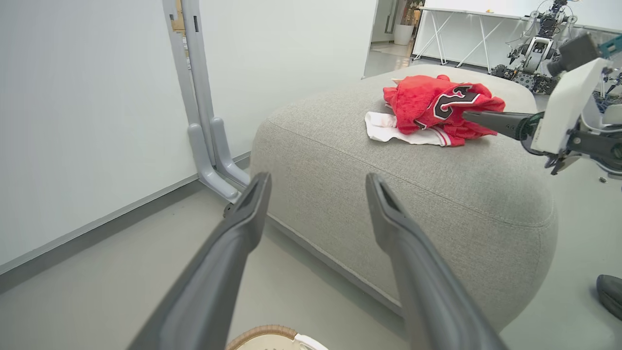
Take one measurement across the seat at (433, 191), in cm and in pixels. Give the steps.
Actual span ≈ 51.7 cm
Endpoints: (251, 157), (555, 214)
Span in pixels = √((555 - 251)² + (214 - 157)²) = 309 px
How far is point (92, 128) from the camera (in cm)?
47.1
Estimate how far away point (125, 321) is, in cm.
43.6
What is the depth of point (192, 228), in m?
0.640
